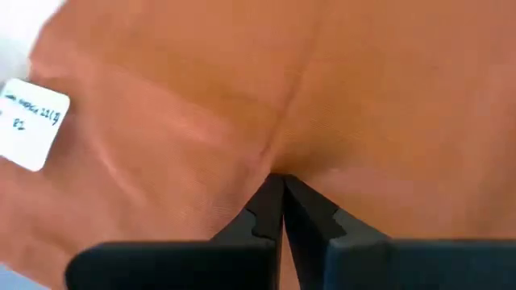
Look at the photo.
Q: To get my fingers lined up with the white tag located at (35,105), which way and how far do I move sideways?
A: 0.106 m left
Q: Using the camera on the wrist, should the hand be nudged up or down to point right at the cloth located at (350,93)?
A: Up
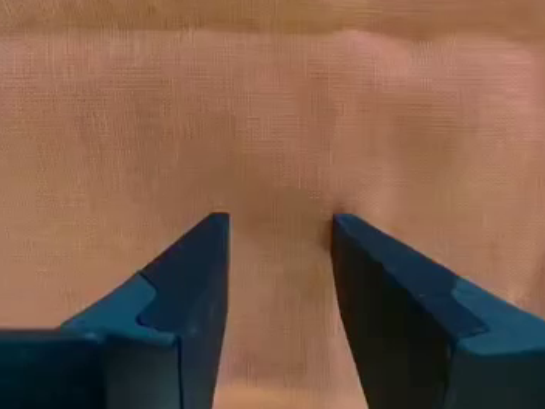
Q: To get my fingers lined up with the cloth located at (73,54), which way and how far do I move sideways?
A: 0.044 m left
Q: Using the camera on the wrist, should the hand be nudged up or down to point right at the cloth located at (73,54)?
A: Up
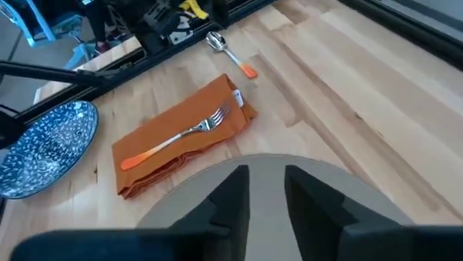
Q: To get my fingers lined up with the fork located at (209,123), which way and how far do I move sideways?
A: 0.067 m left
